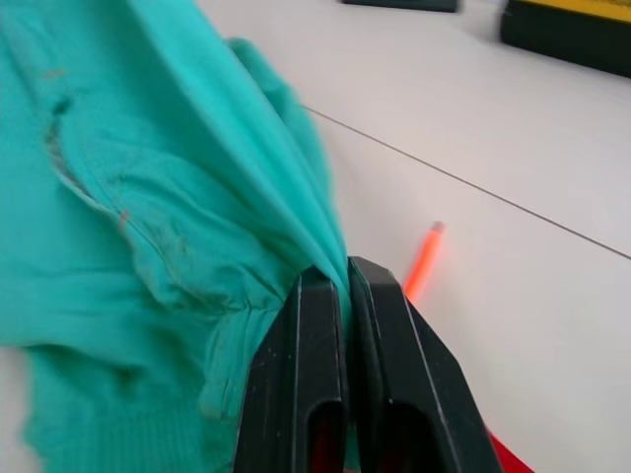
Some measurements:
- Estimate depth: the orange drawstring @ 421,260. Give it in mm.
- 199 mm.
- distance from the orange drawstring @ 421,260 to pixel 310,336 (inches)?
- 5.7 in.
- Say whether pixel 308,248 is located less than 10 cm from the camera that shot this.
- Yes.
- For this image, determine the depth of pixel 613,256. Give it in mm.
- 203 mm.
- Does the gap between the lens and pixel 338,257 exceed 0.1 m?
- No.
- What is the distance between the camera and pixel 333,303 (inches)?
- 2.8 in.
